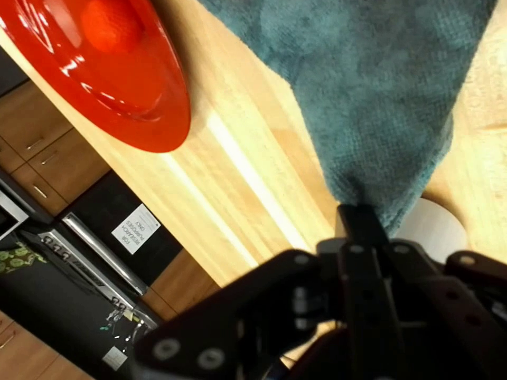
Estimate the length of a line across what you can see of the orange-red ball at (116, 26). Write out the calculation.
Real size ~ 4.5 cm
Opposite edges: (80, 26), (141, 26)
Size in pixels = 141 - 80 = 61 px
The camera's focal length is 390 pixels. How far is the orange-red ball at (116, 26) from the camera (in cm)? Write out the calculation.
Depth = focal length * real size / size in pixels = 390 * 4.5 / 61 = 28.8 cm
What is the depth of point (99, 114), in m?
0.435
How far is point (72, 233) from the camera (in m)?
2.296
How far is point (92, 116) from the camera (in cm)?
44.2
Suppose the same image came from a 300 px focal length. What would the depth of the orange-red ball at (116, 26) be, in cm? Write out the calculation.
Depth = focal length * real size / size in pixels = 300 * 4.5 / 61 = 22.1 cm
